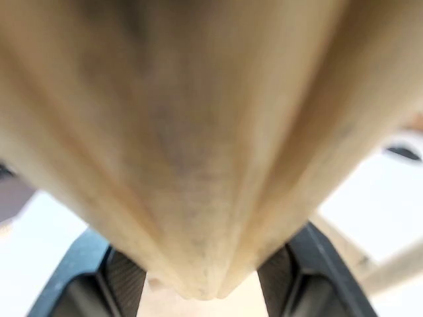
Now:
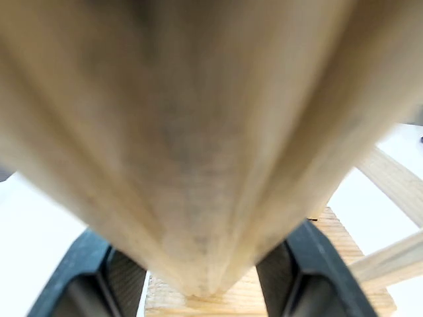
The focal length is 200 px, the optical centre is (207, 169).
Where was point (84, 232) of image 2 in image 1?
on the gripper
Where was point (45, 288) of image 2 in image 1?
on the gripper
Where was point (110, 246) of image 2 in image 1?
on the gripper
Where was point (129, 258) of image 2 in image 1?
on the gripper
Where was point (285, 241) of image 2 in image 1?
on the gripper
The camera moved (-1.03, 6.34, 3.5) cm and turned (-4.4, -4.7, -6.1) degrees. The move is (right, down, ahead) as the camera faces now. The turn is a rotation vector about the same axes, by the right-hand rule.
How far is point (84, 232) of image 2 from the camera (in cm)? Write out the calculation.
Match in image 1: it moves with the camera, so can't triangulate
Depth ~ 6.6 cm
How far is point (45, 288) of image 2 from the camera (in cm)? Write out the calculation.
Match in image 1: it moves with the camera, so can't triangulate
Depth ~ 5.0 cm
